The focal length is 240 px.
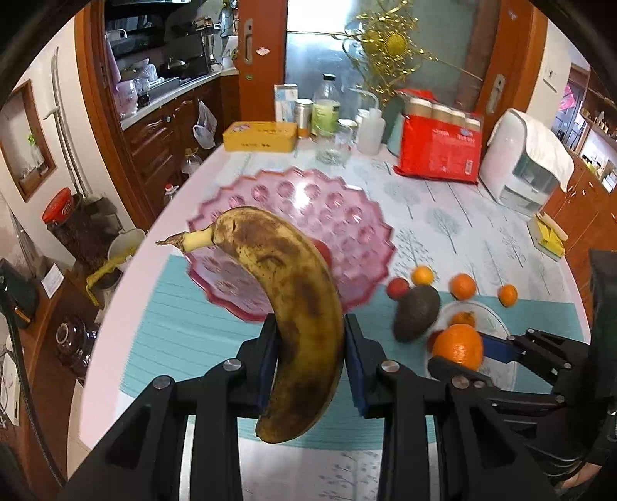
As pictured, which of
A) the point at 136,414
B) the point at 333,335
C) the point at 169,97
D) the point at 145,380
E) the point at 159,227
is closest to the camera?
the point at 136,414

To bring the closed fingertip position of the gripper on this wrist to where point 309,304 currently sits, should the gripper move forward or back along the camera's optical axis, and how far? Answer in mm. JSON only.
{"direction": "back", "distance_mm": 28}

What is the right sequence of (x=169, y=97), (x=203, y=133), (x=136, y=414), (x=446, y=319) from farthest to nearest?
(x=203, y=133) > (x=169, y=97) > (x=446, y=319) > (x=136, y=414)

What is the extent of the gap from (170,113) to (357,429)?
5.640ft

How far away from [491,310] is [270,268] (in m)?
0.414

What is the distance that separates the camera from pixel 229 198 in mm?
354

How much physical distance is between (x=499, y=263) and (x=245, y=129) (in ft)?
2.269

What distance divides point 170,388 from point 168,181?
64.16 inches

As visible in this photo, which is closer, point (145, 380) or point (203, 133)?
point (145, 380)

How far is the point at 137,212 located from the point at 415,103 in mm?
1332

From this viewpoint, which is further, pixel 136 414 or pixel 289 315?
pixel 289 315

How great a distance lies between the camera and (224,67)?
1.508 m

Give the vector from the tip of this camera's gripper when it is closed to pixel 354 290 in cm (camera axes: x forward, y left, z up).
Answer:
(13.8, -5.4, 0.1)

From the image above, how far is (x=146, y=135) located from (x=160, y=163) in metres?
0.233

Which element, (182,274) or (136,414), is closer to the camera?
(136,414)

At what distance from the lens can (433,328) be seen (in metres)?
0.302

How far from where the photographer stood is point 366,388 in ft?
0.236

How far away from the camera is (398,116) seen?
53.5 centimetres

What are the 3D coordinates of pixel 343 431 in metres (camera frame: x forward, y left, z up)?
(0.218, -0.041, -0.194)

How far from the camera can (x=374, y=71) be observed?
50.2cm

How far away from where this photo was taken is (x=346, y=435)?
215 mm

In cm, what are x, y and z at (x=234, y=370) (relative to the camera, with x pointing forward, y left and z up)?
(7.5, 2.6, -3.9)

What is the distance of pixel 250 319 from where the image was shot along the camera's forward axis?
223 mm

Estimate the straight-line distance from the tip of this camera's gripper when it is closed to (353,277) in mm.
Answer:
181

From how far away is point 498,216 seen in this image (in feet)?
1.630

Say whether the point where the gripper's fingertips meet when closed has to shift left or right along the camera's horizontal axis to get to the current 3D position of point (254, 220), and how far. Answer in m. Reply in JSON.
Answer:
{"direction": "left", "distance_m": 0.026}

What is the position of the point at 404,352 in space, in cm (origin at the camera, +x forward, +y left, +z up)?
(28.1, -12.9, -12.1)
